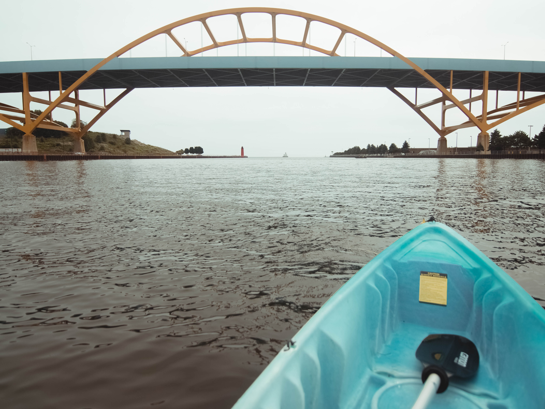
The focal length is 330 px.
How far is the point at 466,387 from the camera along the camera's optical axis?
2401mm

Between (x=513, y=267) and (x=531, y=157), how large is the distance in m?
65.4

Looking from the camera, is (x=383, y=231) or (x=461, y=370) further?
(x=383, y=231)

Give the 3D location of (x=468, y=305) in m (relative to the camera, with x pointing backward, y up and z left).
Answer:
(-3.11, -0.95, -1.86)

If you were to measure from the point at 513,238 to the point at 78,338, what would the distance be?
24.0 feet

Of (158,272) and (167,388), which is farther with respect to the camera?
(158,272)

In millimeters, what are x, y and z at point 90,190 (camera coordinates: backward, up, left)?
(-14561, 594, 7751)

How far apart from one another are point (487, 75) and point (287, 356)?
60202mm

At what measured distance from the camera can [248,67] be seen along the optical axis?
4761cm

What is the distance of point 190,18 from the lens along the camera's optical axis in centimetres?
4629

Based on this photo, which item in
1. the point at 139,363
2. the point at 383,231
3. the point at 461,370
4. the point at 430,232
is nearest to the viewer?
the point at 461,370

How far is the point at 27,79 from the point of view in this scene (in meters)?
49.7

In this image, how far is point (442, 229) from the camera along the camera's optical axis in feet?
13.1

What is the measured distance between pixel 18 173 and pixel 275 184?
19.0 m

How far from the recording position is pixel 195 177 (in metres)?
23.8

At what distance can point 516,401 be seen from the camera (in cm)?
213

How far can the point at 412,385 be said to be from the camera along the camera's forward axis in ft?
8.14

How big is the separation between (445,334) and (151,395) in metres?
2.29

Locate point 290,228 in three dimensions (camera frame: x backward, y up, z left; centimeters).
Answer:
(-754, -54, -41)

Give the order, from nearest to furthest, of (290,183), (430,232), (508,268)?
(430,232) < (508,268) < (290,183)

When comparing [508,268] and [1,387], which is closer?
[1,387]

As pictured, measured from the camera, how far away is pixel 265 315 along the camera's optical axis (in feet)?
11.8

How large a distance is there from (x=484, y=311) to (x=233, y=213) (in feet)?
24.1
